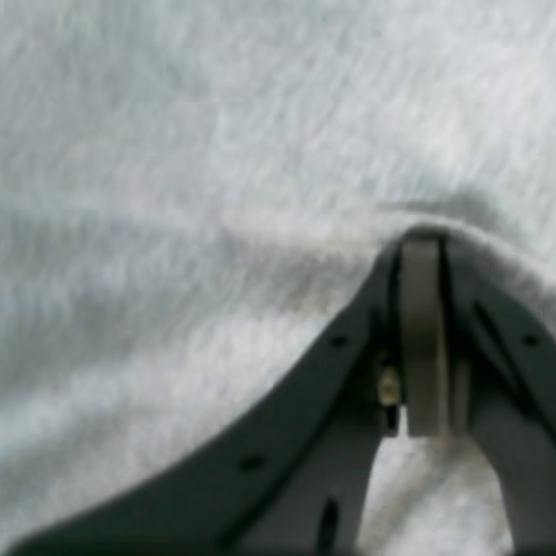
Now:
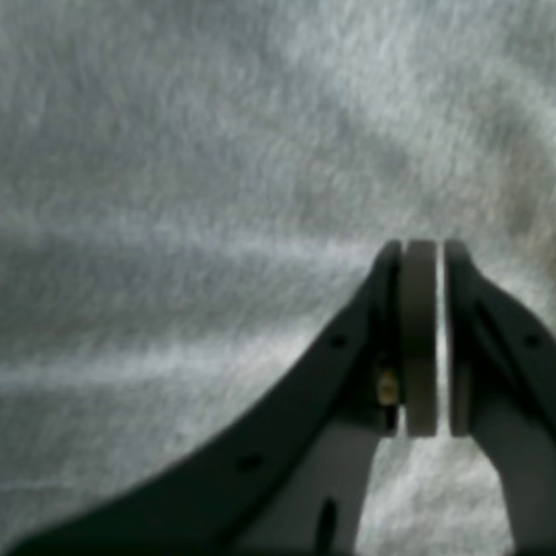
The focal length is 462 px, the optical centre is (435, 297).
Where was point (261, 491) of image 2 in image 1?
on the gripper
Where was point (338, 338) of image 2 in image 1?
on the gripper
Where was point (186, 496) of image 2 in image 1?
on the gripper
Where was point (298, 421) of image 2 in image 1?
on the gripper
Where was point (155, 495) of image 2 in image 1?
on the gripper
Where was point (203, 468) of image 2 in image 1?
on the gripper
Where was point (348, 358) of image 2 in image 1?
on the gripper
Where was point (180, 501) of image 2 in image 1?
on the gripper
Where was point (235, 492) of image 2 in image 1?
on the gripper
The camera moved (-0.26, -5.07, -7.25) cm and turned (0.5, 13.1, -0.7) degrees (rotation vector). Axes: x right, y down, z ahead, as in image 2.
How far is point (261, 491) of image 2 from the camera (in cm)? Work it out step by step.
In image 1: it moves with the camera, so can't triangulate
Estimated depth ≈ 5.4 cm
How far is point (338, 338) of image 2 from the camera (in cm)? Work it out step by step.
In image 1: it moves with the camera, so can't triangulate
Estimated depth ≈ 8.5 cm
